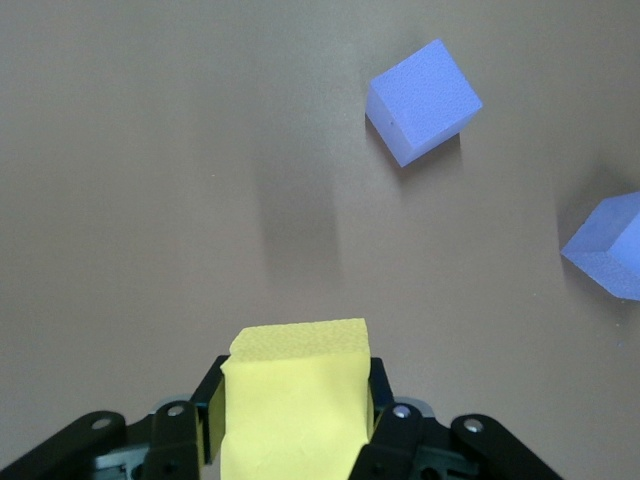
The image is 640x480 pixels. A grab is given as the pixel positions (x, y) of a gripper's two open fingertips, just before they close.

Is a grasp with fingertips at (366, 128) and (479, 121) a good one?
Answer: Yes

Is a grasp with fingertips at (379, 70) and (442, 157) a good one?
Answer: Yes

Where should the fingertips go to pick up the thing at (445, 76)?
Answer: [[380, 68], [450, 153]]

